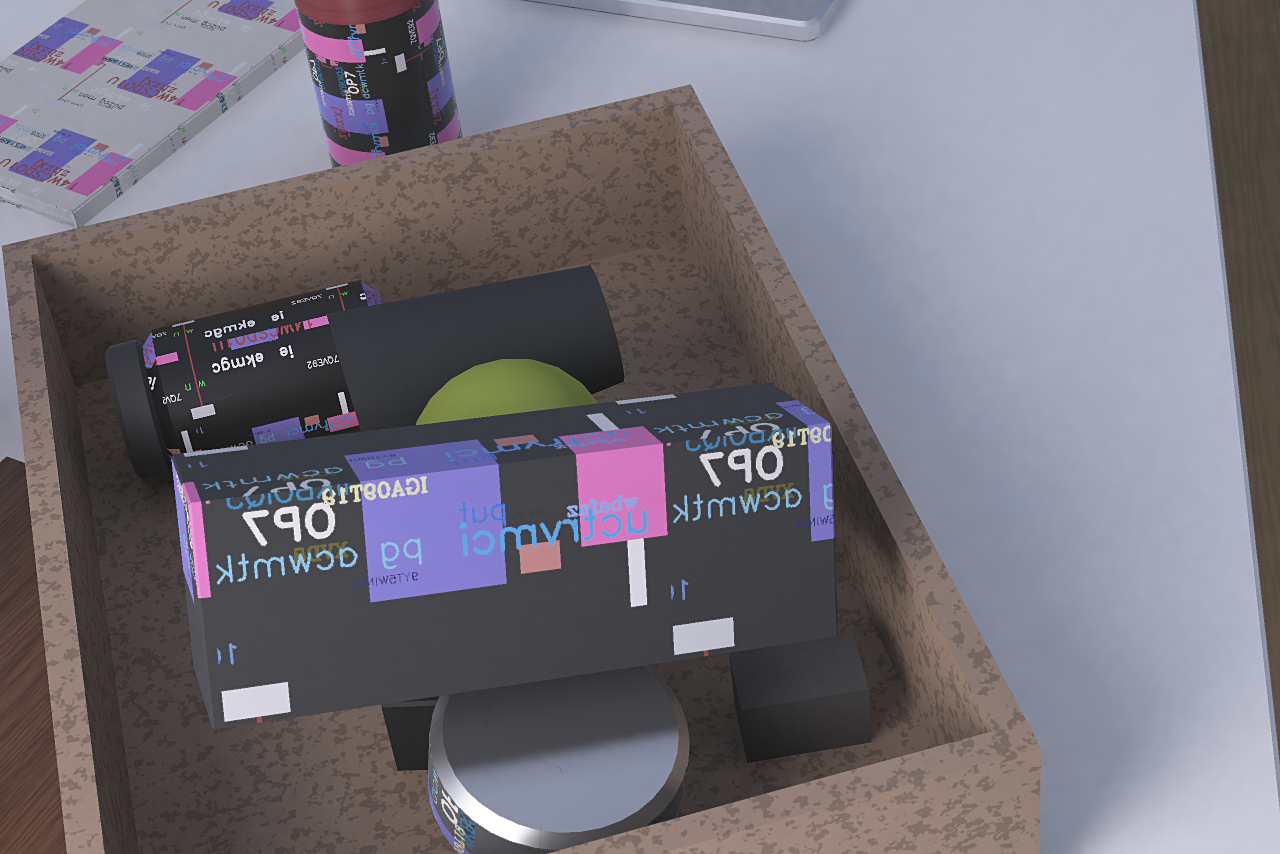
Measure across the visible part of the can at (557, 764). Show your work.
Actual size ≈ 8.6 cm
Opposite edges: (428, 784), (689, 745)
Size in pixels = sqrt((689 - 428)^2 + (784 - 745)^2) = 264 px
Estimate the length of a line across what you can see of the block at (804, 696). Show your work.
Actual size ≈ 4.6 cm
Opposite edges: (735, 708), (867, 686)
Size in pixels = sqrt((867 - 735)^2 + (708 - 686)^2) = 134 px
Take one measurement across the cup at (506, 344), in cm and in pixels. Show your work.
Actual size ≈ 10.2 cm
Opposite edges: (344, 375), (612, 325)
Size in pixels = sqrt((612 - 344)^2 + (375 - 325)^2) = 273 px
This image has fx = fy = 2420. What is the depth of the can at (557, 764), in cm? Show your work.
Depth = focal length * actual size / size in pixels = 2420 * 8.6 / 264 = 78.8 cm
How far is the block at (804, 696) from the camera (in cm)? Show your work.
Depth = focal length * actual size / size in pixels = 2420 * 4.6 / 134 = 83.1 cm
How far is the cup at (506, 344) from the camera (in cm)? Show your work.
Depth = focal length * actual size / size in pixels = 2420 * 10.2 / 273 = 90.4 cm
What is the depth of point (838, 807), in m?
0.743
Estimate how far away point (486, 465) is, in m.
0.748
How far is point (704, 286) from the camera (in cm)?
105.7
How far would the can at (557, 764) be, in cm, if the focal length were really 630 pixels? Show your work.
Depth = focal length * actual size / size in pixels = 630 * 8.6 / 264 = 20.5 cm
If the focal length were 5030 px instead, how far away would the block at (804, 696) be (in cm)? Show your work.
Depth = focal length * actual size / size in pixels = 5030 * 4.6 / 134 = 172.7 cm
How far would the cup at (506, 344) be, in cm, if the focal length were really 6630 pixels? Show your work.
Depth = focal length * actual size / size in pixels = 6630 * 10.2 / 273 = 247.7 cm
